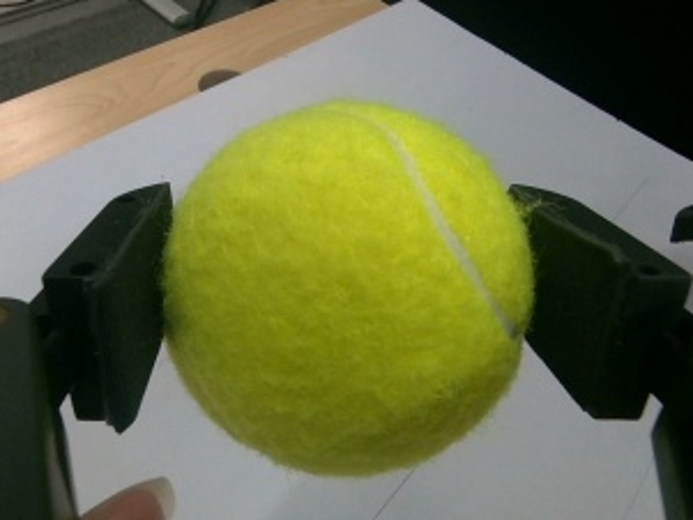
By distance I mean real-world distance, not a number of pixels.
the point at (454, 295) distance from the point at (212, 90): 0.37 metres
depth offset the point at (183, 47) relative to the point at (339, 205): 0.39 metres
the point at (169, 31) z-depth: 1.61 metres
the point at (417, 327) camera distance: 0.08 metres
